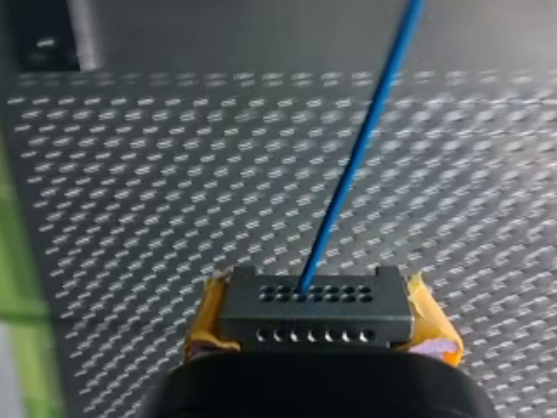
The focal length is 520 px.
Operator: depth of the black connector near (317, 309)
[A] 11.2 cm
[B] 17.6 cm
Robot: [A] 11.2 cm
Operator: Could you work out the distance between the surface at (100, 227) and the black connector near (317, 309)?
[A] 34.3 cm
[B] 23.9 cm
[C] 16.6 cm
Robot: [A] 34.3 cm
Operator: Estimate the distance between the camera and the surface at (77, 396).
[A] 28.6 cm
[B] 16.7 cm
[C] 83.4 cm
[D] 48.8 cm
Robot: [D] 48.8 cm
